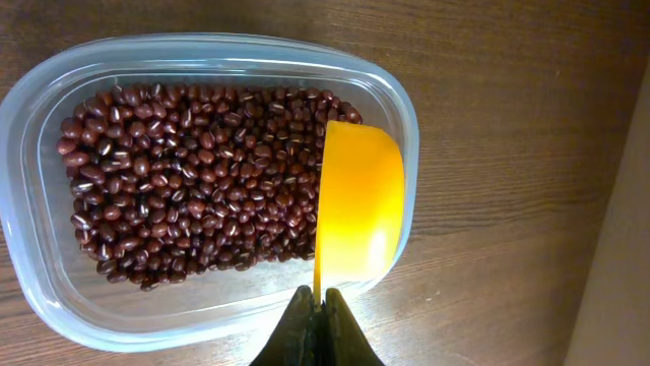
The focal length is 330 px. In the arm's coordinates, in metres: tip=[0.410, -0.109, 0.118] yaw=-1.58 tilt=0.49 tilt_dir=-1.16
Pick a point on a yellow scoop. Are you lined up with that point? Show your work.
Yellow scoop: at (362, 174)
Going straight down, the gripper lands at: (253, 219)
Offset right in the image ≈ 0.018 m
Offset up in the image ≈ 0.035 m
Image right, in the arm's axes = (cos(yaw), sin(yaw)) = (cos(-1.58), sin(-1.58)) = (-0.009, -1.000)
Image up, in the arm's axes = (-sin(yaw), cos(yaw)) = (1.000, -0.009)
Move = offset right × image right + offset up × image up = 0.018 × (-0.009, -1.000) + 0.035 × (1.000, -0.009) = (0.035, -0.018) m
New position = tip + move = (0.410, -0.109) + (0.035, -0.018) = (0.445, -0.127) m
Length of the move = √(0.035² + (-0.018)²) = 0.039 m
Lined up (within 0.02 m)? 0.039 ≥ 0.02, so no
